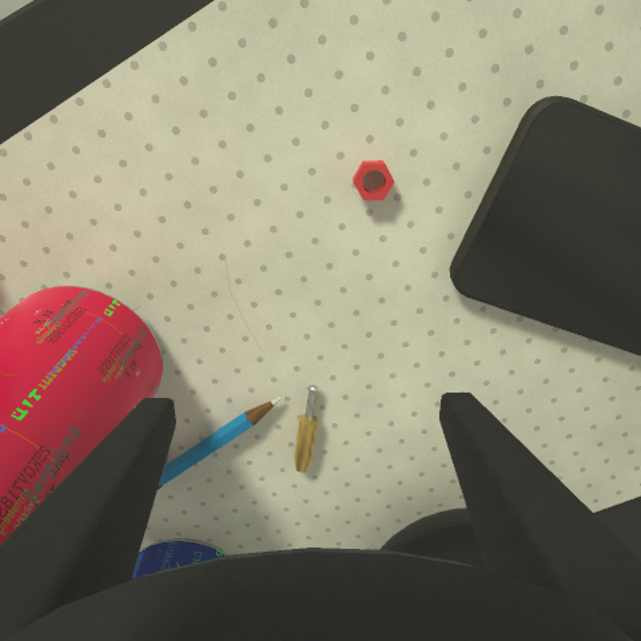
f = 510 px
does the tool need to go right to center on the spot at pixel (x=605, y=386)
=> yes
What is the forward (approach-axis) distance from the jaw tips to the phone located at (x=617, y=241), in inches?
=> 3.2in
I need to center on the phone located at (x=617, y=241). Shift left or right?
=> right
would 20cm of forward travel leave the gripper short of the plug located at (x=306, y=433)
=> no
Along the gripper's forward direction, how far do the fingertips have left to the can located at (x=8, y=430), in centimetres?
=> 1.0cm
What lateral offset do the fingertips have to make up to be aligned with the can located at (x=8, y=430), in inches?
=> left by 3.1in
